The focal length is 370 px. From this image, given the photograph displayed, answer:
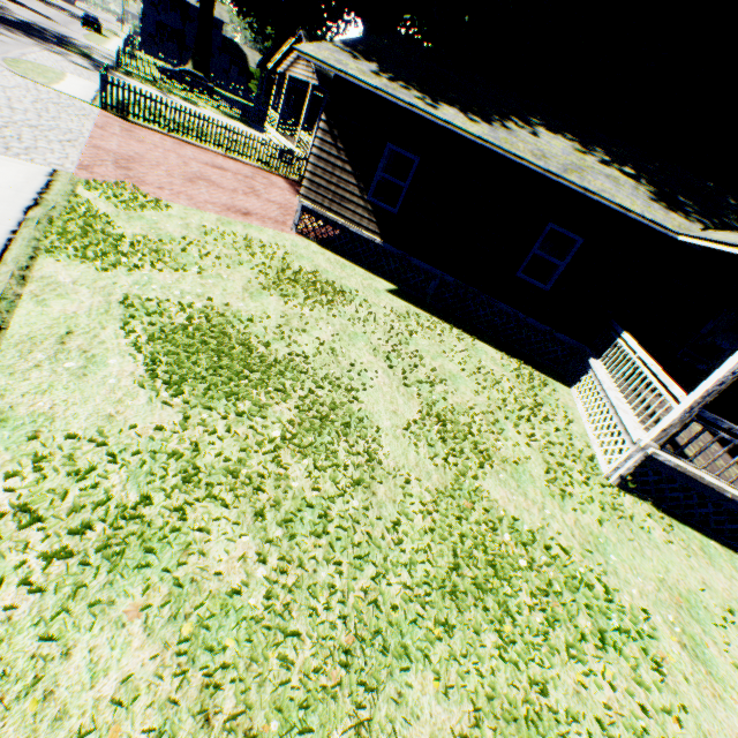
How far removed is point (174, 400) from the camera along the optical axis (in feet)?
14.9

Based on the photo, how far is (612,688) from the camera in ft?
12.6

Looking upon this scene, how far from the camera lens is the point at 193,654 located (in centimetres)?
277

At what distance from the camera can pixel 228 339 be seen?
238 inches

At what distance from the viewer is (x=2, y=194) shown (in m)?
6.75

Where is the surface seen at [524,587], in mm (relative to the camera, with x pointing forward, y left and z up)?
(4477, -1882, -2651)

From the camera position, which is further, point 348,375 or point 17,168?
point 17,168

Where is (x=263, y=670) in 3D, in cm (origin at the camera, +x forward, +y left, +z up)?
(283, 81, -231)

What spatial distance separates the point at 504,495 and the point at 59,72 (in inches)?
1037

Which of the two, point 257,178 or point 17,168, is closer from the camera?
point 17,168

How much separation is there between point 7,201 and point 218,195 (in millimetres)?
6475

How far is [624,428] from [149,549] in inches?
333

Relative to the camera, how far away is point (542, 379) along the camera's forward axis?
34.4ft

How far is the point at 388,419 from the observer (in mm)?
6109

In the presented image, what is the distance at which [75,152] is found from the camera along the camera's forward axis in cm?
1019

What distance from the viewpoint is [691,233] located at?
318 inches

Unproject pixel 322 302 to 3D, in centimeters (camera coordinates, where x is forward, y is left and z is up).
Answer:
(854, 108, 153)

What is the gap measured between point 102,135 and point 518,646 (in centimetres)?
1744

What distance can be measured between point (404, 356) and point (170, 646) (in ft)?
20.8

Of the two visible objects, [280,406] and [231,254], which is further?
[231,254]

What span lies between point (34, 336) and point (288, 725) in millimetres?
5024

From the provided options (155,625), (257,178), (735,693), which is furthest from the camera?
(257,178)

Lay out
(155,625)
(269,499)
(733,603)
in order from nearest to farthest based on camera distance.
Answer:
(155,625), (269,499), (733,603)
